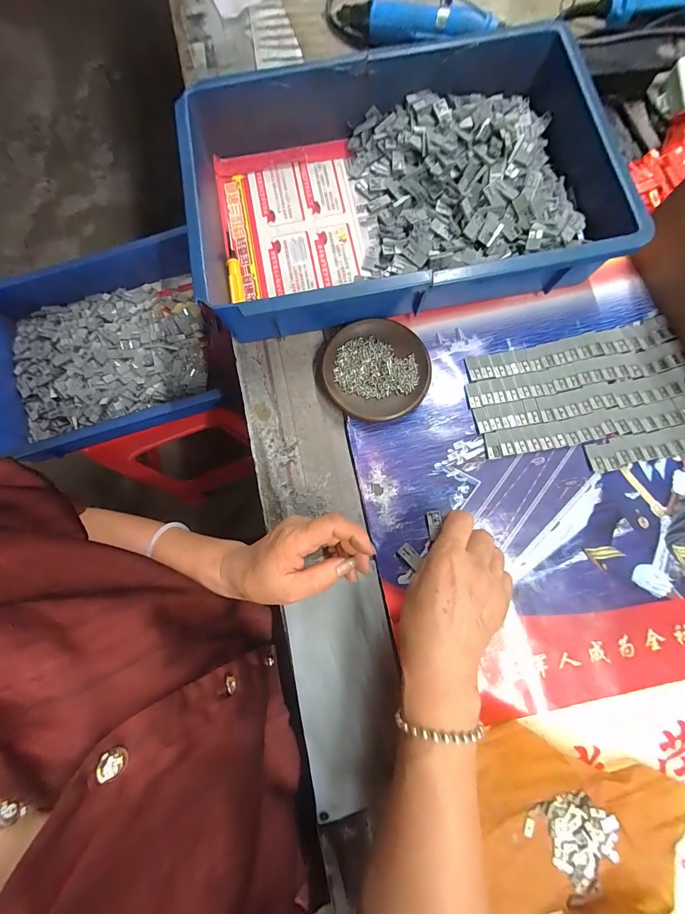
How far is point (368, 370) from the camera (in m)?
0.36
